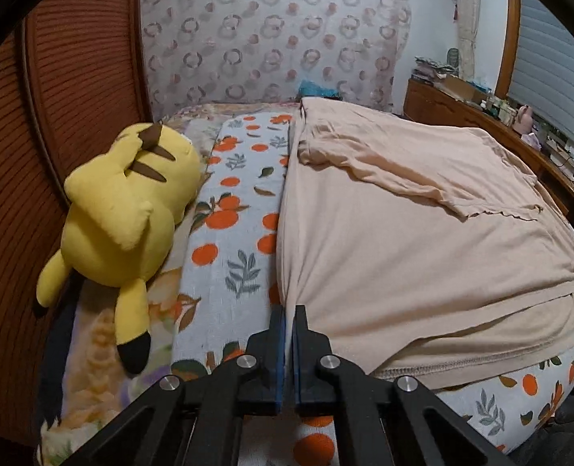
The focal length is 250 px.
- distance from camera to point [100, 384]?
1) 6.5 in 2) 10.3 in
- 2
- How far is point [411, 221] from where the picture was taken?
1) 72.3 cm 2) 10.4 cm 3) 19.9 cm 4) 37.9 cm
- 3
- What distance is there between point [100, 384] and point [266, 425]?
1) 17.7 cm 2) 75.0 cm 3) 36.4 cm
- 3
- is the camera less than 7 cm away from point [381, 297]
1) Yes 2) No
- 2
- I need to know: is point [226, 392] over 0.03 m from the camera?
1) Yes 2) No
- 1
